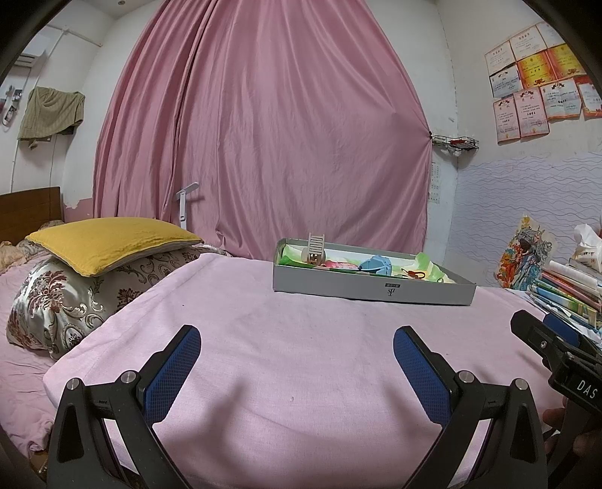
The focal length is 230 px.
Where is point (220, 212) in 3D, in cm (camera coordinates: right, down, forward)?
(-47.0, -30.3, 133.6)

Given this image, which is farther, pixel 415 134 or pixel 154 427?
pixel 415 134

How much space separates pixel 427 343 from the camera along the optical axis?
218mm

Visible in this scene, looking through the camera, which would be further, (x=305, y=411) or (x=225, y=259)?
(x=225, y=259)

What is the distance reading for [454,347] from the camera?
0.678 feet

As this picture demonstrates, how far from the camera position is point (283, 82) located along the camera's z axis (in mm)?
1105

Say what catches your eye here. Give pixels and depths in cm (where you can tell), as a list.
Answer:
- yellow pillow (113,238): 45.9 cm
- shallow grey box (373,290): 30.4 cm
- patterned cushion (68,301)
- pink curtain (263,131): 120.4 cm

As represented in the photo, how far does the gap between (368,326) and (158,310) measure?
233 mm

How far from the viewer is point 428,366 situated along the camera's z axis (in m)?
0.074

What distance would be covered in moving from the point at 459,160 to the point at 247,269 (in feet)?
5.160

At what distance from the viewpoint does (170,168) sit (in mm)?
1202

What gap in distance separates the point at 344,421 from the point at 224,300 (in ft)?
0.639

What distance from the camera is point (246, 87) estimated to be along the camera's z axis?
112.2 centimetres

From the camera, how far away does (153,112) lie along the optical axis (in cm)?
111.4

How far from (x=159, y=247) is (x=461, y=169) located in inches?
66.66

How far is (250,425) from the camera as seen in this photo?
0.365 ft

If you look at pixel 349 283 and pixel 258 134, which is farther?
pixel 258 134

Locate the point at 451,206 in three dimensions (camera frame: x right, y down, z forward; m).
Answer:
(1.031, -0.374, 1.274)
